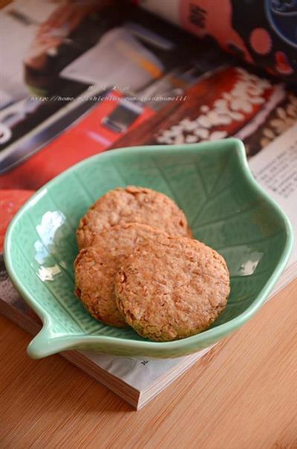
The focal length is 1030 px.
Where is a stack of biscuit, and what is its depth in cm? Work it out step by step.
Location: (147, 267)
Edges: (87, 211), (209, 324)
Apparent span = √((209 - 87)² + (324 - 211)²) = 166 px
Physical span ≈ 8.5 cm
Depth = focal length × physical span / apparent span = 1030 × 8.5 / 166 = 52.7 cm
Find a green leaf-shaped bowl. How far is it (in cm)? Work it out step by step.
Location: (209, 221)
Edges: (11, 277), (278, 208)
Apparent span = √((278 - 11)² + (277 - 208)²) = 276 px
Physical span ≈ 15.3 cm
Depth = focal length × physical span / apparent span = 1030 × 15.3 / 276 = 57.1 cm
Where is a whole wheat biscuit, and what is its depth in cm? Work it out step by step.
Location: (172, 288)
Edges: (117, 302), (227, 273)
Apparent span = √((227 - 117)² + (302 - 273)²) = 114 px
Physical span ≈ 5.7 cm
Depth = focal length × physical span / apparent span = 1030 × 5.7 / 114 = 51.5 cm
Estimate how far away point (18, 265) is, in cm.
54.3
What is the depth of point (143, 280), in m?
0.519
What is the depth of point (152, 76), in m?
0.724
